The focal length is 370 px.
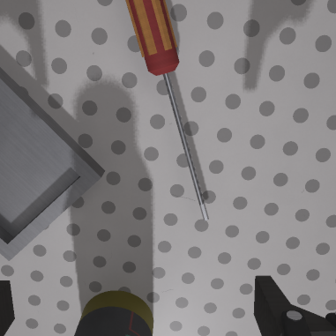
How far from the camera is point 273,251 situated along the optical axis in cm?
21.7

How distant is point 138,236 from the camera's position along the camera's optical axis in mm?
216

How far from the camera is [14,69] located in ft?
0.616

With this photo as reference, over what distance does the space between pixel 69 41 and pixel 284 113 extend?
11.6cm

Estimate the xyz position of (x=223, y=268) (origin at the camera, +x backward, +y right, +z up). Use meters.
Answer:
(-0.222, 0.033, -0.060)

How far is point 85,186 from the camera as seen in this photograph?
19.5 centimetres

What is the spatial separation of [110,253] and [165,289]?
0.041 metres

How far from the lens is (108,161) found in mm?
202

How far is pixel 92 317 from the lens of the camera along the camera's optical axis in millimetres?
209

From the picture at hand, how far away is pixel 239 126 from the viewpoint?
19.5 cm

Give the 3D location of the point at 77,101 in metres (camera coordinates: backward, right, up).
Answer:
(-0.192, -0.048, 0.035)

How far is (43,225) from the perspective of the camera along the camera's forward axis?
0.202m

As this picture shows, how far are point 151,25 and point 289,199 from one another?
11.9 centimetres

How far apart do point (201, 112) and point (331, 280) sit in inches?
5.11

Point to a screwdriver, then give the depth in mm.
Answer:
(154, 33), 165 mm
